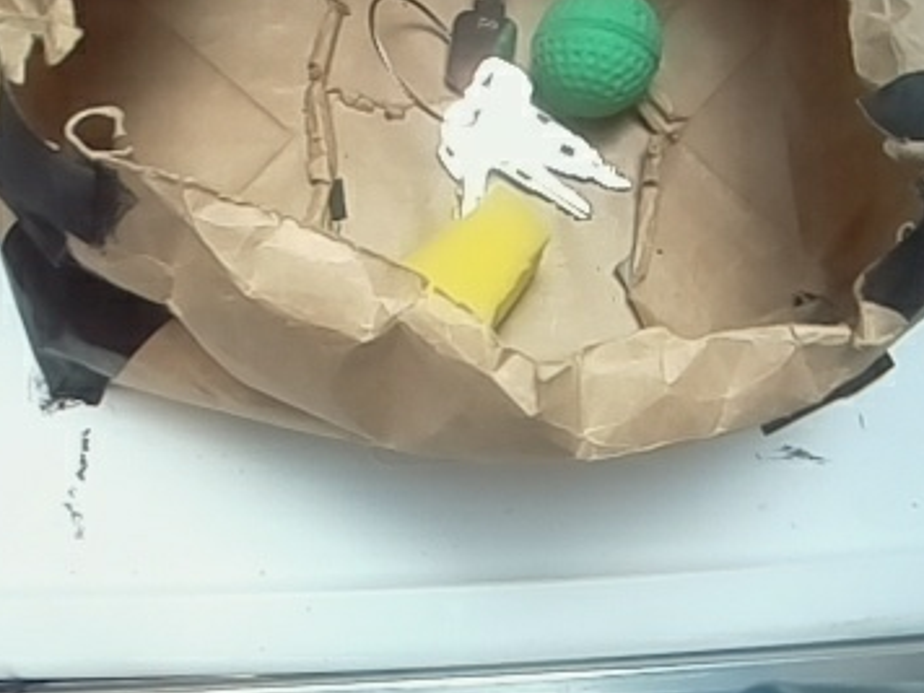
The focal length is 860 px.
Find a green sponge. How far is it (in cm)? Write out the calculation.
Position in the image: (593, 50)
Edges: (532, 48), (661, 60)
Apparent span = √((661 − 532)² + (60 − 48)²) = 130 px
Physical span ≈ 4.0 cm
Distance from the camera = focal length × physical span ÷ apparent span = 860 × 4.0 ÷ 130 = 26.5 cm
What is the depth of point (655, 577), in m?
0.283
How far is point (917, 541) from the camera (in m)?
0.283
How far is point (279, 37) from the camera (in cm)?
29.2
